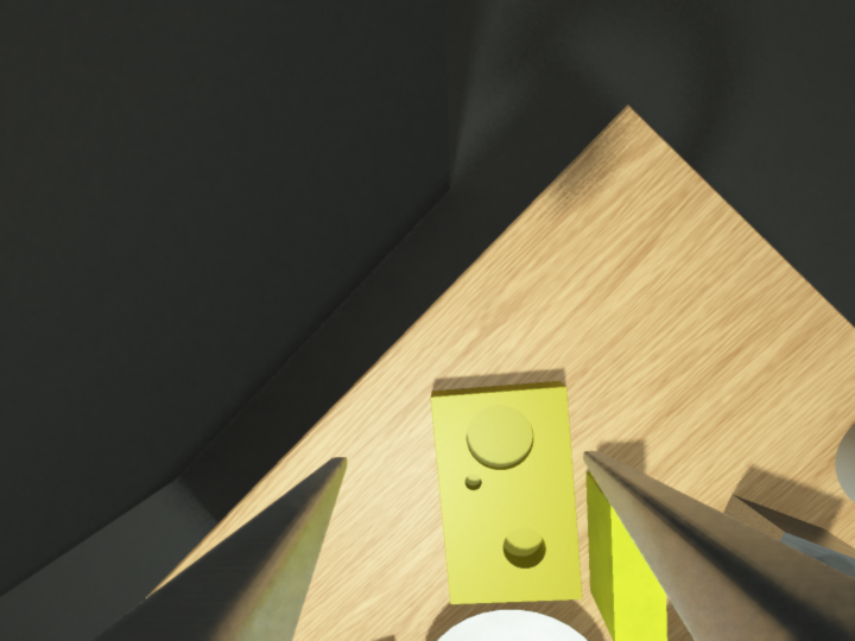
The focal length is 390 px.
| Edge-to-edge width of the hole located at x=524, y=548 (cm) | 3.6 centimeters |
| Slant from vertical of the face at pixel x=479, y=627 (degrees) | 61 degrees |
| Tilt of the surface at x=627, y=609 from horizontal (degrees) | 0 degrees |
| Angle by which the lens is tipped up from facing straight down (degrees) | 5 degrees |
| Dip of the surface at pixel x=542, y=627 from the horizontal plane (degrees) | 29 degrees |
